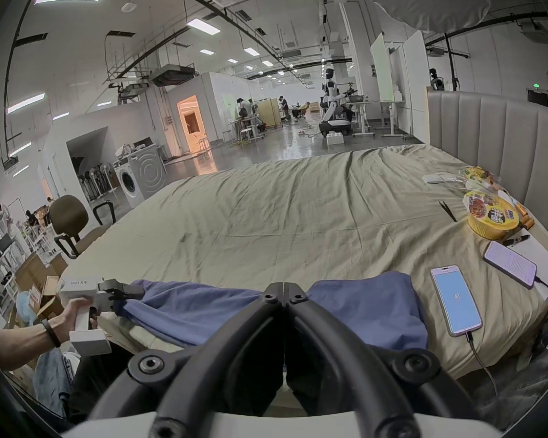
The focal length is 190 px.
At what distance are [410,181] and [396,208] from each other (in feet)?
0.707

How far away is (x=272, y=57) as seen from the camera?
5.732 meters

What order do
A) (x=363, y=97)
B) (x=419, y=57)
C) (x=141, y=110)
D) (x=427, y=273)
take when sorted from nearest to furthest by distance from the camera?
(x=427, y=273) < (x=419, y=57) < (x=363, y=97) < (x=141, y=110)

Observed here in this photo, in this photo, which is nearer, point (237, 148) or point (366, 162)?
point (366, 162)

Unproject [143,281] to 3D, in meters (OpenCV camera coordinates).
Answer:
(-0.361, 0.180, 0.442)

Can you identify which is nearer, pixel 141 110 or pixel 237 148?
pixel 237 148

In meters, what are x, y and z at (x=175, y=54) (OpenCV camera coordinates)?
(-3.939, -6.139, 4.876)

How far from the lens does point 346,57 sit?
5.197 metres

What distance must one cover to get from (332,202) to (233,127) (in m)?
7.065

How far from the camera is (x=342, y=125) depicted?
3.594 meters

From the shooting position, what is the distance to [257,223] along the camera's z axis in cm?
60.4

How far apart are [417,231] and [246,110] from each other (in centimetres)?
675.7

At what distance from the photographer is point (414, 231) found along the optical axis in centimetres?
39.8

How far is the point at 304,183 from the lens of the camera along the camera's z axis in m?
0.787

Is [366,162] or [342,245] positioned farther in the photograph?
[366,162]

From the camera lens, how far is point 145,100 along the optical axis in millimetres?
5763

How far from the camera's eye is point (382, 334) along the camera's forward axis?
20.3 centimetres

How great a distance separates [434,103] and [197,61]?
337.18 inches

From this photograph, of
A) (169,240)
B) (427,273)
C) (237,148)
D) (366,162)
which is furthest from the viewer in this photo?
(237,148)

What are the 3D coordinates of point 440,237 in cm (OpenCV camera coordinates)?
(39.9, 5.5, 34.7)

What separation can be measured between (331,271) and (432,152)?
952 millimetres

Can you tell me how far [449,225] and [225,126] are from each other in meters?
7.536

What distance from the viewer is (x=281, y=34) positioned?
5.291 meters
